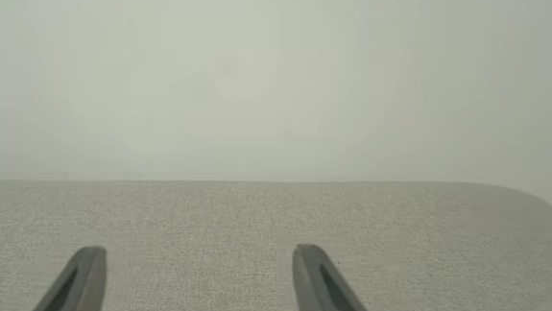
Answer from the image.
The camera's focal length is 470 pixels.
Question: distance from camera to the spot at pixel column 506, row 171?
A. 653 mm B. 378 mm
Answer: A

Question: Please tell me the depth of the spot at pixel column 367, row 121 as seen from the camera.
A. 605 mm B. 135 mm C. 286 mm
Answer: A

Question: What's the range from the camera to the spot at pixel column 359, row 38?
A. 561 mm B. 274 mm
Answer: A

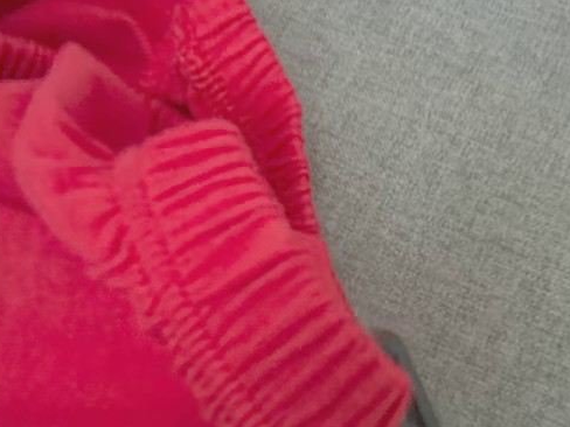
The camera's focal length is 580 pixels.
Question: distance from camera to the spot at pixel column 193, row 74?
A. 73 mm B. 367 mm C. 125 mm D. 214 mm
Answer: C

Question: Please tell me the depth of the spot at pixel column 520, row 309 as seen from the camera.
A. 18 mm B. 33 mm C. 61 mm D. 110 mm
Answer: D

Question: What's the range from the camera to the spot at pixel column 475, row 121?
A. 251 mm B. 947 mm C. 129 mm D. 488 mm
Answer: C

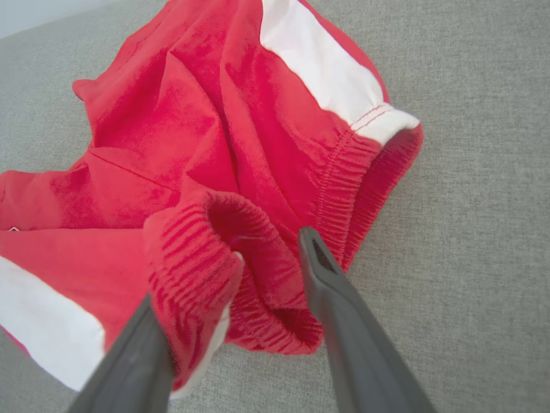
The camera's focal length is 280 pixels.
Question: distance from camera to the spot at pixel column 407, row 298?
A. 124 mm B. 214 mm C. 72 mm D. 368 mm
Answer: A

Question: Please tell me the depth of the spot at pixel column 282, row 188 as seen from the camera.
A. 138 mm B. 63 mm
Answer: A

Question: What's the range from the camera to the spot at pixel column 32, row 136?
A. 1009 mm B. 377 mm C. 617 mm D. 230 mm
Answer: D

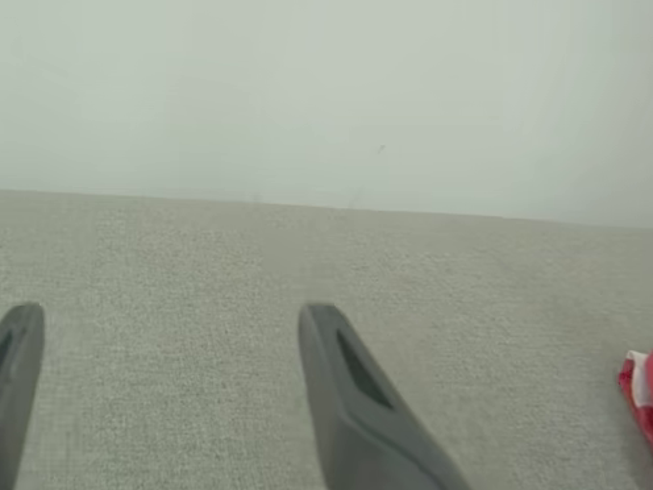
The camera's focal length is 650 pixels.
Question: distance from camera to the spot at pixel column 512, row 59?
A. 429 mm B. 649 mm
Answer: B

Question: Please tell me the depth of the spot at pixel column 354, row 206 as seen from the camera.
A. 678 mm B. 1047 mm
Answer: A

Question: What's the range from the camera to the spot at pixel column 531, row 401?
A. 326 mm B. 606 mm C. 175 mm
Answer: A

